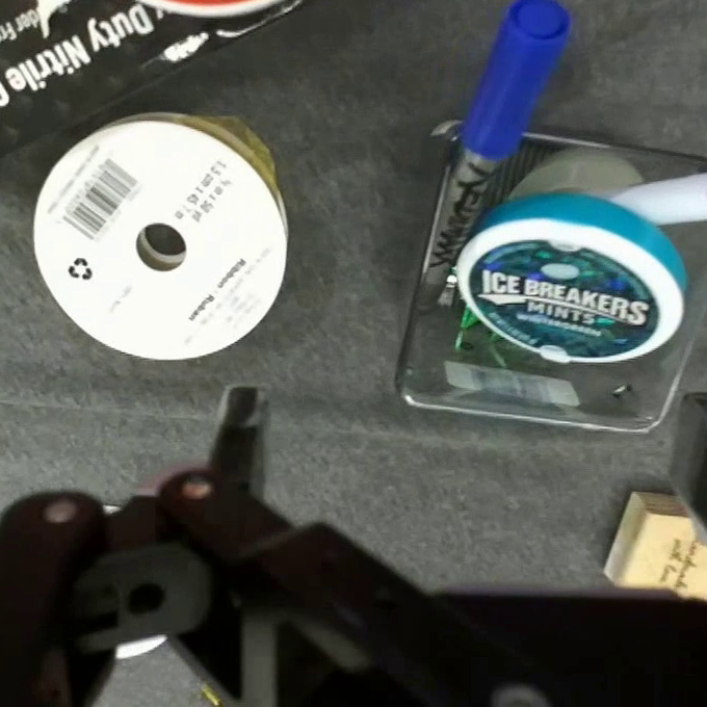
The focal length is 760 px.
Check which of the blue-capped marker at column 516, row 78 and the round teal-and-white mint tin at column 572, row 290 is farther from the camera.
round teal-and-white mint tin
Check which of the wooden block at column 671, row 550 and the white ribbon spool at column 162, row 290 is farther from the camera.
wooden block
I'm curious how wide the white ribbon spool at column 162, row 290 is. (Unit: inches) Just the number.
4.0
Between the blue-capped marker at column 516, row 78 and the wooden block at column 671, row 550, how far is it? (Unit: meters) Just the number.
0.283
